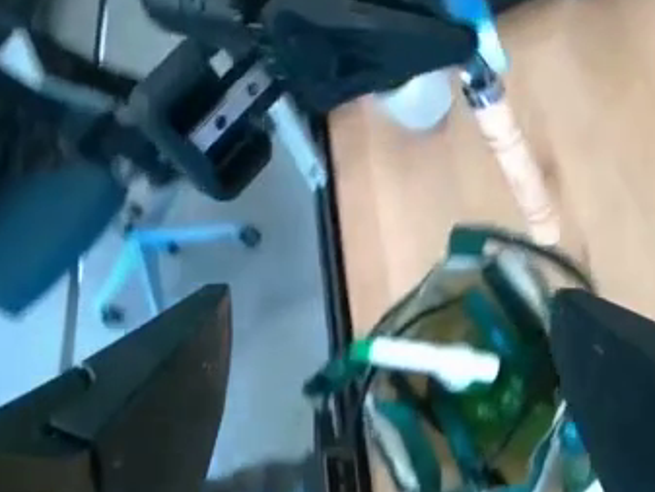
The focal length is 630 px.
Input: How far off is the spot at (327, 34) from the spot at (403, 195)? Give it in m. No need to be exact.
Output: ~0.42 m
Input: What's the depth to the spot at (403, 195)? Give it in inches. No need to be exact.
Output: Approximately 25 in.
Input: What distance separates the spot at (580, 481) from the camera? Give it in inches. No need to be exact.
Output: Around 15 in.
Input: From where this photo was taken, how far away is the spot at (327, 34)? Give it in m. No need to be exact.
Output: Roughly 0.24 m.
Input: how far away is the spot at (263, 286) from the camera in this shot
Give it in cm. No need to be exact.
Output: Estimated at 187 cm.
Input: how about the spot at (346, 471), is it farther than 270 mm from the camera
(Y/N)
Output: Y
